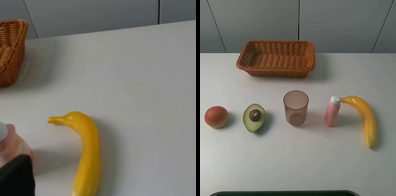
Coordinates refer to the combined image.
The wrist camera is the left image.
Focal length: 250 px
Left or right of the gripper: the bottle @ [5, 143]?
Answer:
Left.
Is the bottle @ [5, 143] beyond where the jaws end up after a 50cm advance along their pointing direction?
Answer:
No.
